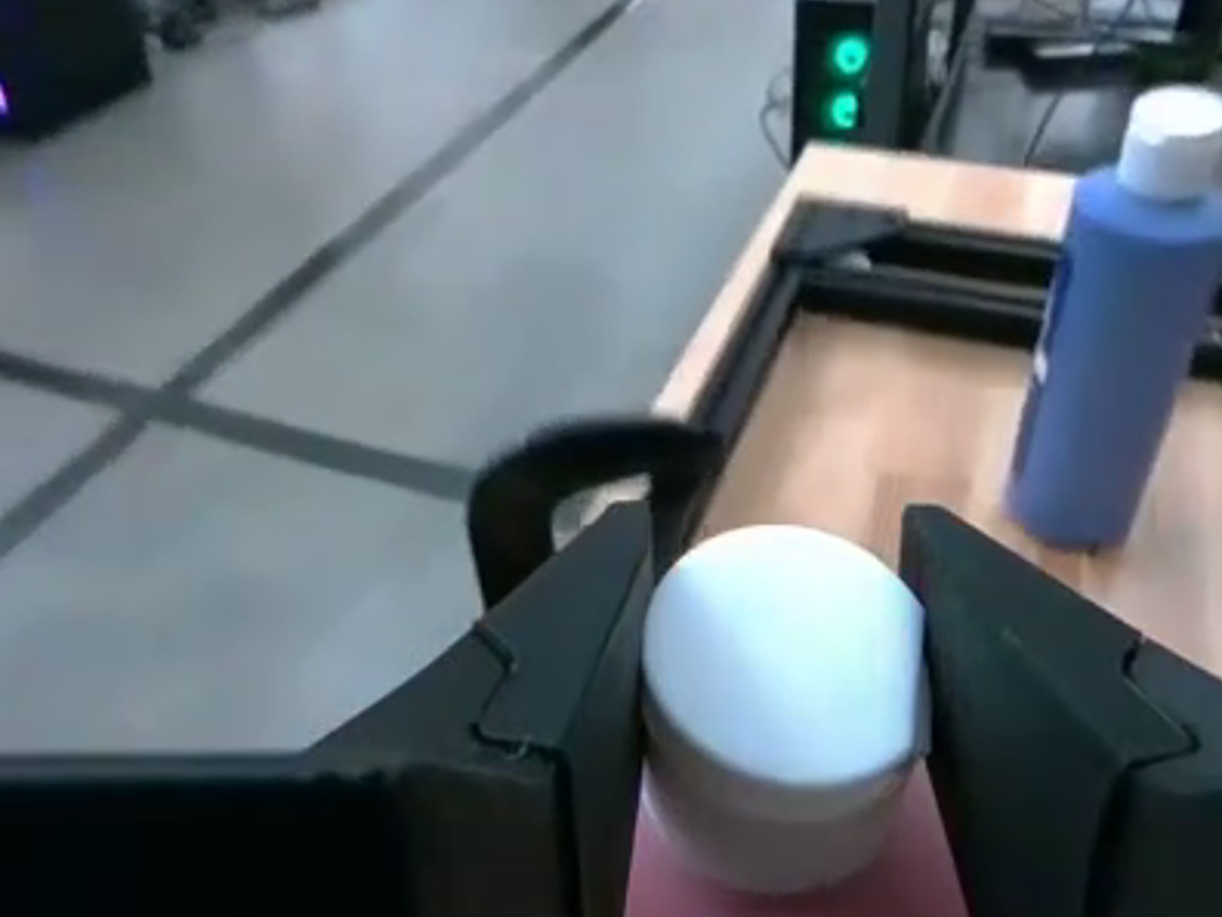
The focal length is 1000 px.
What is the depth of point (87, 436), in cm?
178.0
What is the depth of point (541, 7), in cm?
346.6
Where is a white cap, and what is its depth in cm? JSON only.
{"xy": [1183, 115], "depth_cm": 29.6}
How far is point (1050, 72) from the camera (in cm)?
231.5
